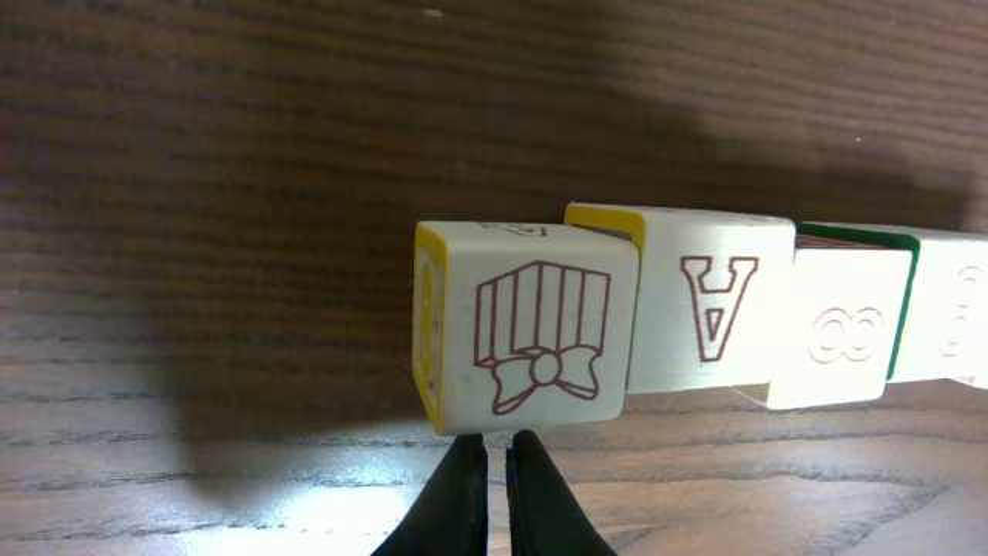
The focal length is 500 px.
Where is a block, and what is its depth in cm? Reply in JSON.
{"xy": [715, 254], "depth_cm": 8.1}
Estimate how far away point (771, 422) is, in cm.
13.7
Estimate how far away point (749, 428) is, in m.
0.135
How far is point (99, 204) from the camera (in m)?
0.080
